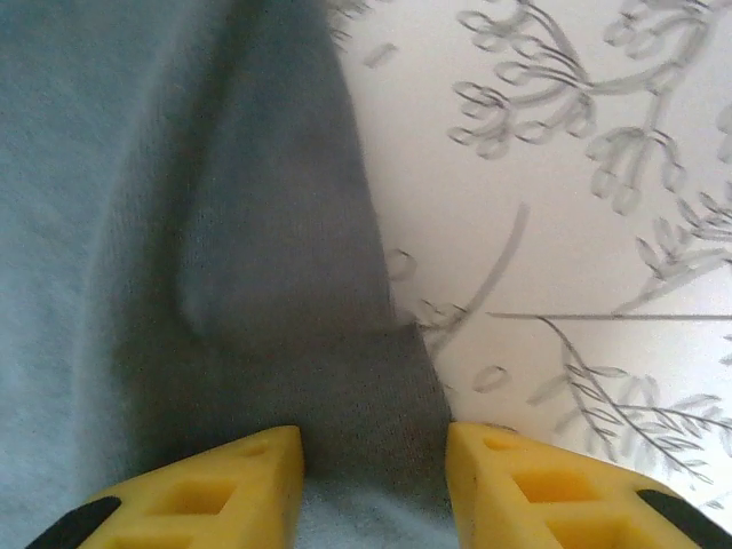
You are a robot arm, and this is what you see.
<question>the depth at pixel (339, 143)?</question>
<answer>Approximately 8.1 cm.</answer>
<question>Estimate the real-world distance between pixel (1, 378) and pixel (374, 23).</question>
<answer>Around 10.2 cm.</answer>
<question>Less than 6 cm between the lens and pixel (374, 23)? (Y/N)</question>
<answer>N</answer>
